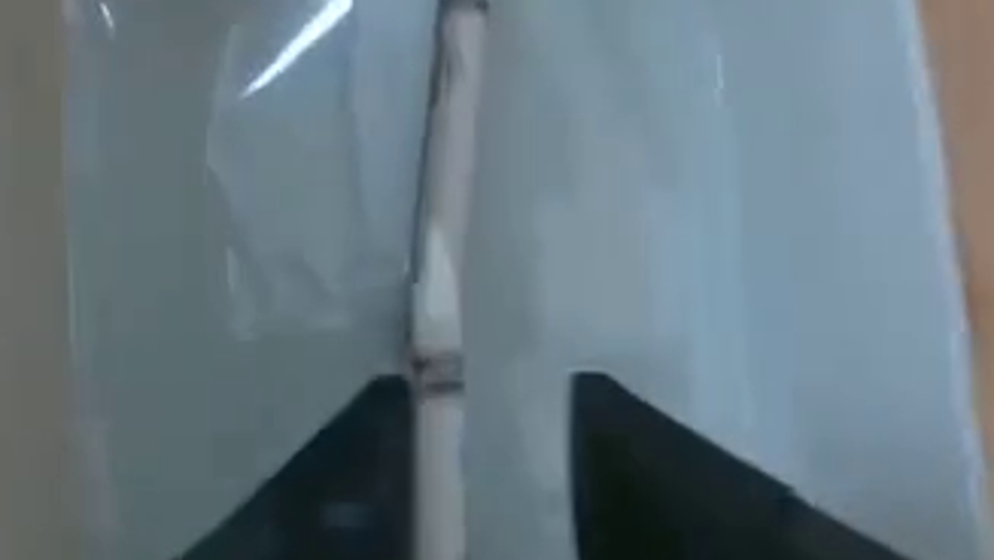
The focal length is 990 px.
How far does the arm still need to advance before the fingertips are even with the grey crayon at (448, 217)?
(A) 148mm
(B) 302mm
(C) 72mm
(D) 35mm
C

